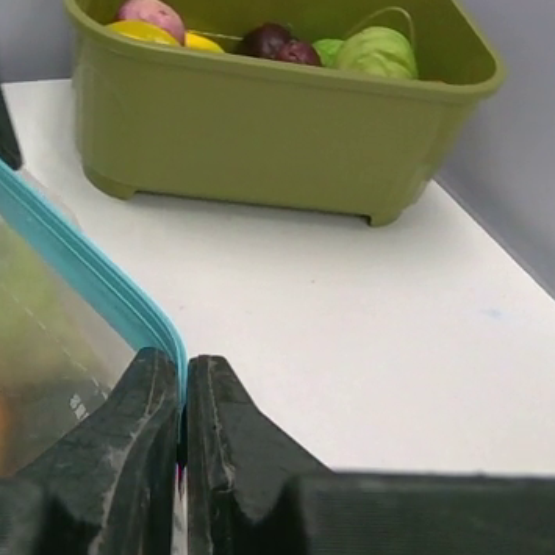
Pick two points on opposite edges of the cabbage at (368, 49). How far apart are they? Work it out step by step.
Physical size ~ 6.7 cm
Edge pixels: (343, 46), (413, 55)
Size in the image = sqrt((413 - 343)**2 + (55 - 46)**2) = 71 px
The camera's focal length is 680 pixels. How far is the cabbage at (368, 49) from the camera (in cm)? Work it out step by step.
Depth = focal length * physical size / size in the image = 680 * 6.7 / 71 = 64.2 cm
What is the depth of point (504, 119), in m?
0.695
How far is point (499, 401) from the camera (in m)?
0.536
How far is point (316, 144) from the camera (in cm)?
57.6
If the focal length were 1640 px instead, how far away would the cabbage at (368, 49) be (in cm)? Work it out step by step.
Depth = focal length * physical size / size in the image = 1640 * 6.7 / 71 = 154.8 cm
